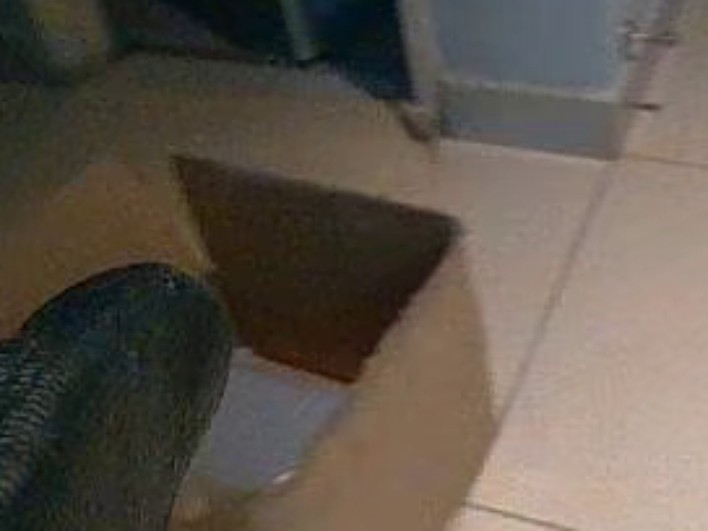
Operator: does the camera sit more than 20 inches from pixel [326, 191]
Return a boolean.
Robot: True
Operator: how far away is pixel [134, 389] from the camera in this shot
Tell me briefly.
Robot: 3.2 inches, roughly.
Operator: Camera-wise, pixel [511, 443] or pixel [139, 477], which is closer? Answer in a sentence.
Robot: Pixel [139, 477] is the nearer one.
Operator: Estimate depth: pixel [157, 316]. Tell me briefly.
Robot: 3.5 inches, roughly.
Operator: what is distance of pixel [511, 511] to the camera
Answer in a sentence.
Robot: Its depth is about 39.0 inches.
